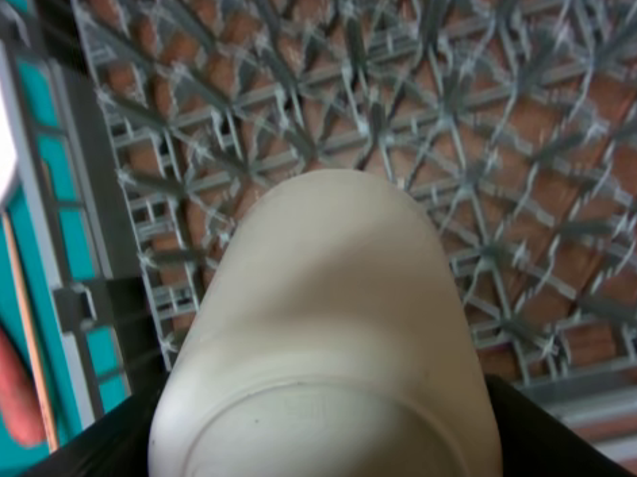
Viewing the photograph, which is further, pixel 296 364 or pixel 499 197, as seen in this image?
pixel 499 197

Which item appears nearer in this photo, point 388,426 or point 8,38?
point 388,426

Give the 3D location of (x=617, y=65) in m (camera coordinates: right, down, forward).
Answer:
(0.202, -0.117, 0.289)

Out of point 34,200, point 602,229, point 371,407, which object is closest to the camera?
point 371,407

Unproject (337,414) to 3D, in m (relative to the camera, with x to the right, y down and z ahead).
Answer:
(0.003, 0.024, 0.061)

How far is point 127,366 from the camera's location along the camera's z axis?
0.984ft

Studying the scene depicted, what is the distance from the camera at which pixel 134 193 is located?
0.352m

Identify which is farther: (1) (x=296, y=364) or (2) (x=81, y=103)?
(2) (x=81, y=103)

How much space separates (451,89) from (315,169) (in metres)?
0.113

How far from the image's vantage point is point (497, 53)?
30.3 cm

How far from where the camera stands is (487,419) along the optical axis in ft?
0.233

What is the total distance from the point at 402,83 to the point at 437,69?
1.06 inches

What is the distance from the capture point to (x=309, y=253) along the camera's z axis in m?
0.083

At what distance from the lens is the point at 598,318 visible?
0.298m

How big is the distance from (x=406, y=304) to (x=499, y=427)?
2.7 cm

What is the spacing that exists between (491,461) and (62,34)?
39.2cm

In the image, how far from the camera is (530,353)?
0.304m

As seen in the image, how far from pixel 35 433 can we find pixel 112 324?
143 mm

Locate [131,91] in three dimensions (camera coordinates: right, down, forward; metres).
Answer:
(-0.152, -0.120, 0.358)

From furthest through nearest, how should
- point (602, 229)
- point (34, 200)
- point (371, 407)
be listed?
1. point (602, 229)
2. point (34, 200)
3. point (371, 407)

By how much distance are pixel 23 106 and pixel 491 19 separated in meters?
0.313

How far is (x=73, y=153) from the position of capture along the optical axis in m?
0.309

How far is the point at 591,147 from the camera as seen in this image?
0.974ft
